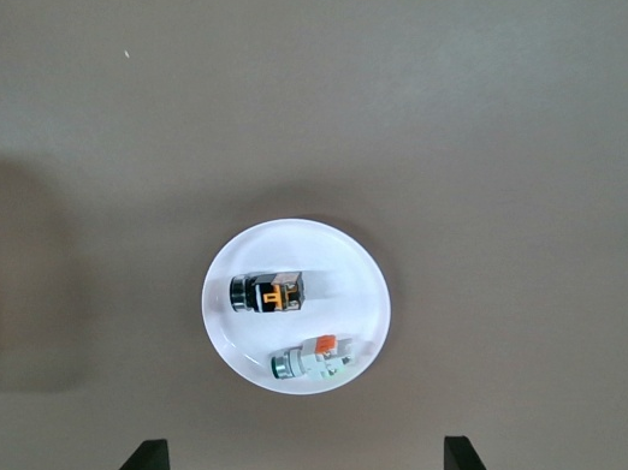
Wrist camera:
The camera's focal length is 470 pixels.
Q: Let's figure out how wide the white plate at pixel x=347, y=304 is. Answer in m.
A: 0.184 meters
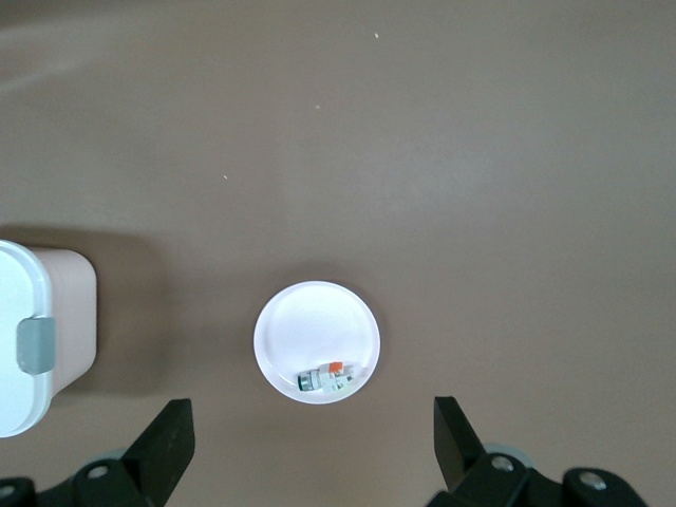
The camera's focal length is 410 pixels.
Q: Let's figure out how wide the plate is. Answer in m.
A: 0.184 meters
